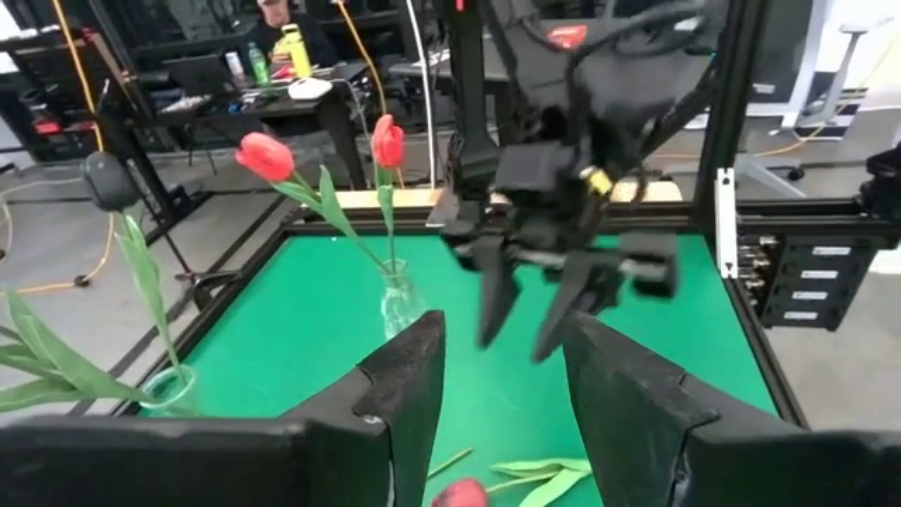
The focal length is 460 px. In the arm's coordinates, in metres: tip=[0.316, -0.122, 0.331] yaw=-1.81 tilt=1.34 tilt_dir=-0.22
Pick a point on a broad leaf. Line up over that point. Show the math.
Broad leaf: at (555, 485)
Going straight down, the gripper lands: below the picture
Error right in the picture ≈ 0.047 m
Error up in the picture ≈ 0.145 m
Picture right, in the arm's axes = (cos(yaw), sin(yaw)) = (cos(-1.81), sin(-1.81)) = (-0.237, -0.972)
Picture up, in the arm's axes = (-sin(yaw), cos(yaw)) = (0.972, -0.237)
Move = error right * picture right + error up * picture up = 0.047 * (-0.237, -0.972) + 0.145 * (0.972, -0.237) = (0.130, -0.080) m
Target = tip + move = (0.316, -0.122) + (0.130, -0.080) = (0.446, -0.202) m
Length of the move = sqrt(0.130^2 + (-0.080)^2) = 0.153 m
Lined up already (within 0.02 m)? 0.153 >= 0.02, so no
